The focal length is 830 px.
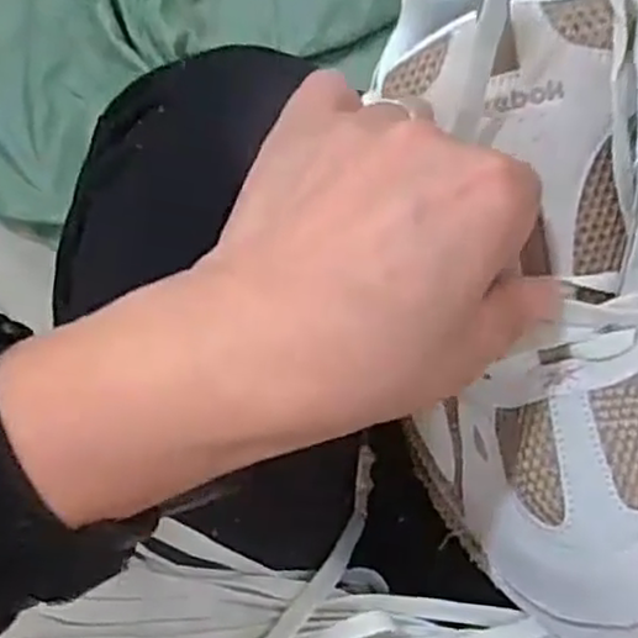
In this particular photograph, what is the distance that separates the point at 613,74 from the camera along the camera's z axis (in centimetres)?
26.1

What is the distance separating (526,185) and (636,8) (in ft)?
0.31

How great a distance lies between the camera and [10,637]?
29.9 cm

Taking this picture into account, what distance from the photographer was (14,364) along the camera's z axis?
187mm

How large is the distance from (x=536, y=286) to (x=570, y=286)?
0.076ft

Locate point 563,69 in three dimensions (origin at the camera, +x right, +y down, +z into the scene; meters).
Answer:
(0.080, -0.079, 0.267)

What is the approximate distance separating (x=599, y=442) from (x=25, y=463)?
18.1cm

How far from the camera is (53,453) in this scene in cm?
17.8

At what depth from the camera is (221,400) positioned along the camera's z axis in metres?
0.18

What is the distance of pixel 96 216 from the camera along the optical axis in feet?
1.06

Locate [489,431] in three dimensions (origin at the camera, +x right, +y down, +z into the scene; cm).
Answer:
(6.3, 4.2, 29.8)

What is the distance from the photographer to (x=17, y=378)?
0.18 metres

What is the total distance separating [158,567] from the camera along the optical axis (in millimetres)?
291

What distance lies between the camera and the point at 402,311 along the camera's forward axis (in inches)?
7.83

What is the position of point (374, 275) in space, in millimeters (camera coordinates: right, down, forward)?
(14, -10, 198)

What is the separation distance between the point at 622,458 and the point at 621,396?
0.072 feet
